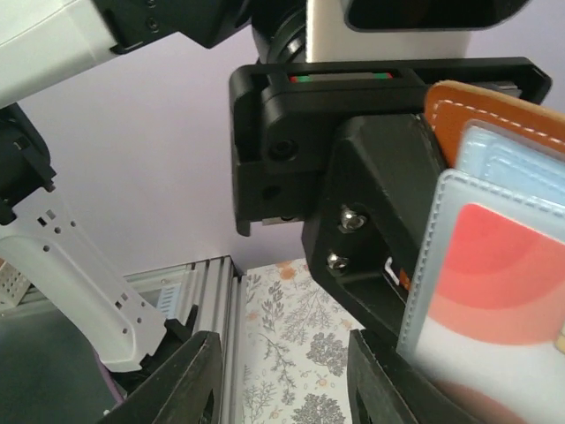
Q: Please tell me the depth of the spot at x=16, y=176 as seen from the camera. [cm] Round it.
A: 30 centimetres
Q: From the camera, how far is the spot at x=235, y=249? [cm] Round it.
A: 74 centimetres
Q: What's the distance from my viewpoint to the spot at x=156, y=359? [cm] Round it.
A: 39 centimetres
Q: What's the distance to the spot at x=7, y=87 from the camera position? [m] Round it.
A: 0.23 metres
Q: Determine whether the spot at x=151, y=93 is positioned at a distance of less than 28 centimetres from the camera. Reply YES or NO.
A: NO
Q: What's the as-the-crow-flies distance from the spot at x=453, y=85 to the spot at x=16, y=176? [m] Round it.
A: 0.33 metres
